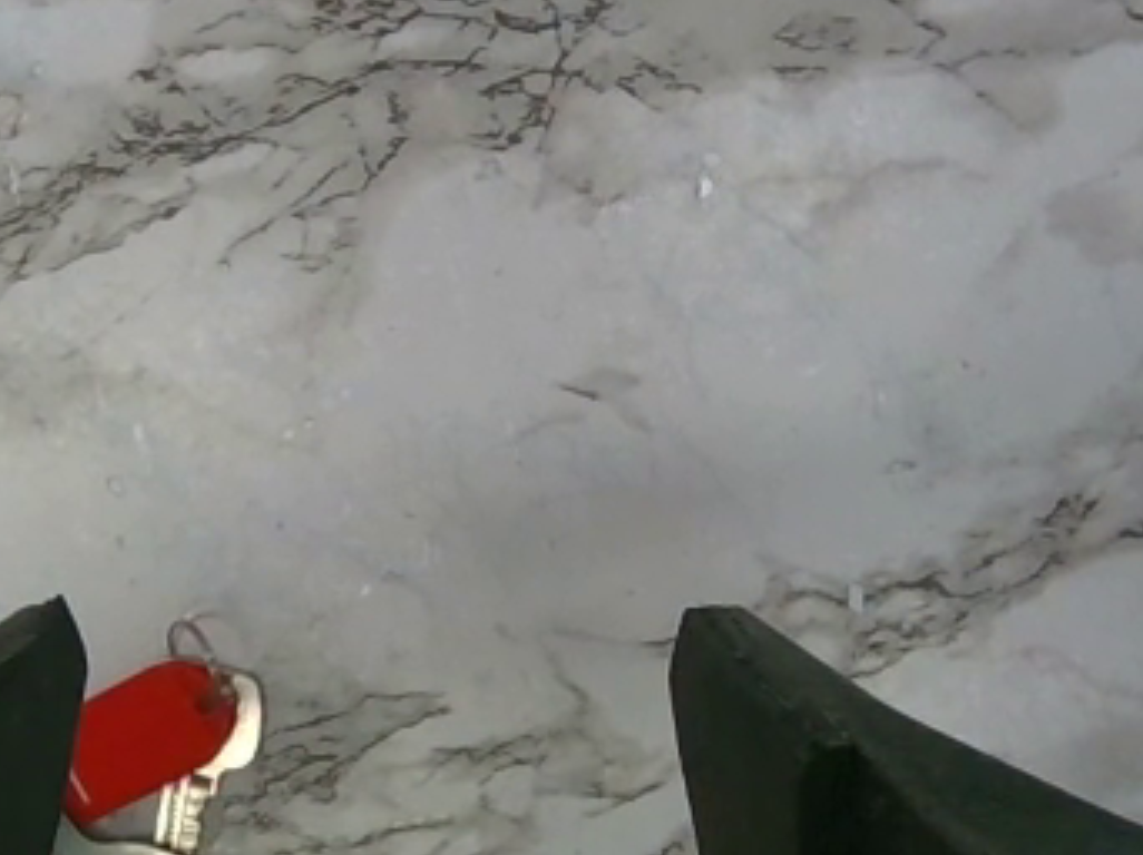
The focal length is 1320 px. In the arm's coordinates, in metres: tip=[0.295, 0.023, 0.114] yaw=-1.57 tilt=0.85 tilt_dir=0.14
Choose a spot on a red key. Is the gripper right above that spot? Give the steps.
Red key: pixel (148, 729)
Where the gripper would land: (473, 541)
Offset right in the image ≈ -0.062 m
Offset up in the image ≈ -0.036 m
Image right, in the arm's axes = (cos(yaw), sin(yaw)) = (cos(-1.57), sin(-1.57)) = (0.001, -1.000)
Image up, in the arm's axes = (-sin(yaw), cos(yaw)) = (1.000, 0.001)
Move = offset right · image right + offset up · image up = -0.062 · (0.001, -1.000) + (-0.036) · (1.000, 0.001) = (-0.036, 0.062) m
New position = tip + move = (0.295, 0.023) + (-0.036, 0.062) = (0.259, 0.085) m
Distance to move = √((-0.036)² + 0.062²) = 0.072 m
Lined up (within 0.02 m)? 0.072 ≥ 0.02, so no
